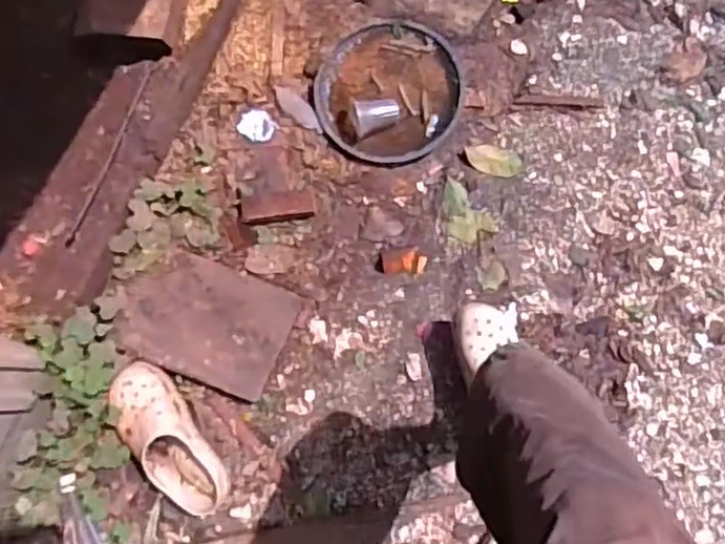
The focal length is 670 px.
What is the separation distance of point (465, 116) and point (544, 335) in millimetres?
471

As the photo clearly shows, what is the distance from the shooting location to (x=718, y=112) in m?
1.349

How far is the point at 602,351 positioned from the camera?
126.2cm

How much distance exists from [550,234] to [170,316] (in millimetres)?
754

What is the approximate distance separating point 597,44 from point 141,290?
1.054 meters

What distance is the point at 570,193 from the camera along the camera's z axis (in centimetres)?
133.8

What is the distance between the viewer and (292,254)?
133.1 cm

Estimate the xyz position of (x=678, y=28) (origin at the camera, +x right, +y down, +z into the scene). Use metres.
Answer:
(0.674, -0.517, 1.389)

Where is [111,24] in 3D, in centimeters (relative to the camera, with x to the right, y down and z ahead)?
(-45.9, -45.6, 126.5)

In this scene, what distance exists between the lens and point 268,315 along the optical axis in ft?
4.195

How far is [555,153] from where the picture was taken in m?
1.353

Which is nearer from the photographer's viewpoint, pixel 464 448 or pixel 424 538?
pixel 464 448

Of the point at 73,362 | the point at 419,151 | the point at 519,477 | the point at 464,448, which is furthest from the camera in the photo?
the point at 419,151

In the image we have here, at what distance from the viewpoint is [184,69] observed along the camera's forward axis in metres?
1.328

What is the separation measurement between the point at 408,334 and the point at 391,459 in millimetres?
234

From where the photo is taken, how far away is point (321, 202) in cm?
134.6

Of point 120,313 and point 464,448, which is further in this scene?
point 120,313

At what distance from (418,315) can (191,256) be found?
17.72 inches

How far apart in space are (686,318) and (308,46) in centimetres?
93.2

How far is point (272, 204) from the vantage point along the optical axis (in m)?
1.341

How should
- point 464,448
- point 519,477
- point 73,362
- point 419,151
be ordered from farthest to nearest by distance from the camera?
1. point 419,151
2. point 73,362
3. point 464,448
4. point 519,477

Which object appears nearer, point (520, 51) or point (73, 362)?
point (73, 362)

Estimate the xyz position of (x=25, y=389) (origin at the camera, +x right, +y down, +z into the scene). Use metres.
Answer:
(-0.560, 0.195, 1.168)
